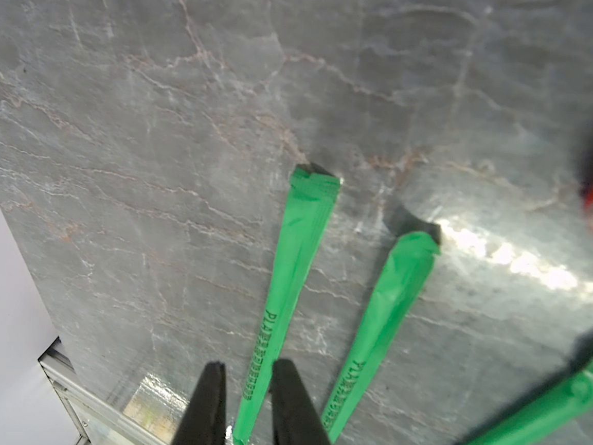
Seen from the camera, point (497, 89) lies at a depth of 78 mm.
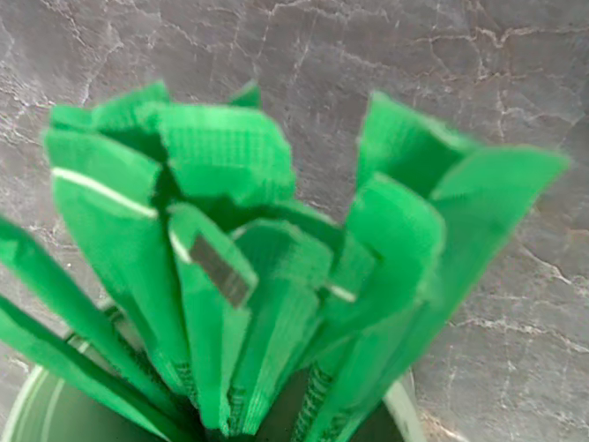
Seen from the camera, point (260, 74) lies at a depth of 293 mm.
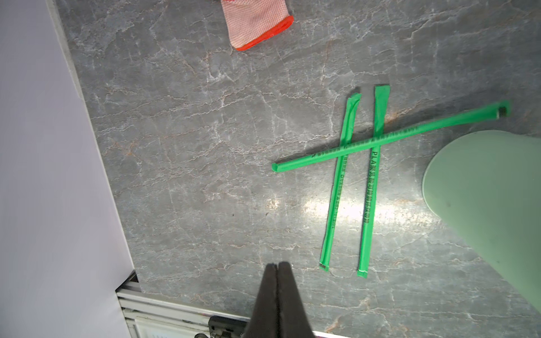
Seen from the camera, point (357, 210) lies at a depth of 250 mm.
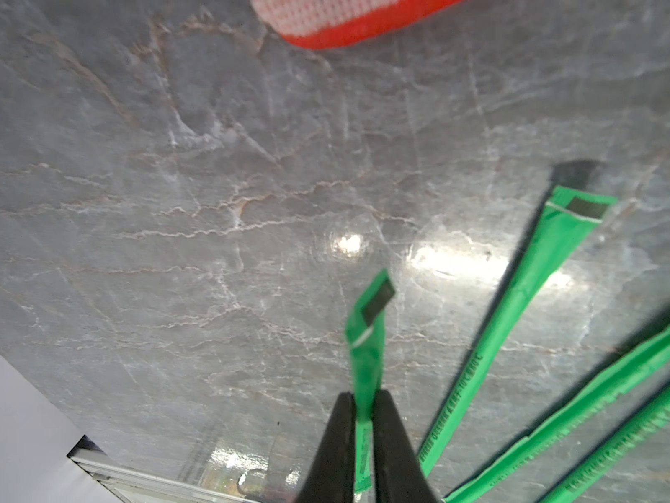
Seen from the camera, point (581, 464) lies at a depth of 148 mm.
